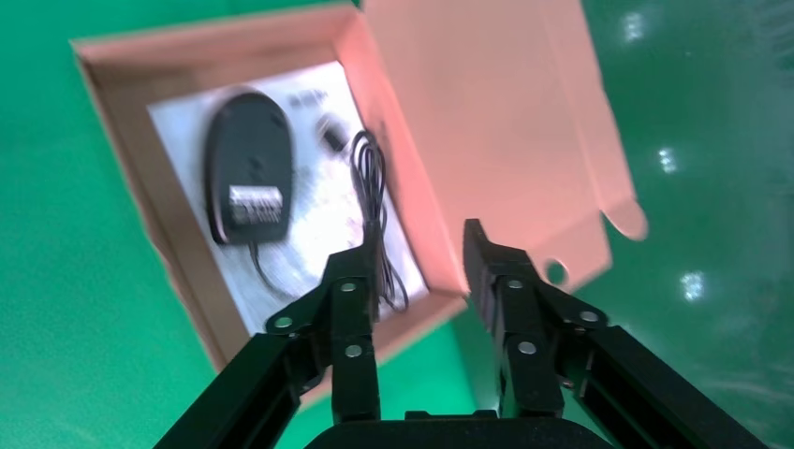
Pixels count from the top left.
Which side of the frame should the arm head for if it wants to avoid the mouse: right or left? -> right
Which direction, left or right, would a camera pan that heads toward the mouse? -> left
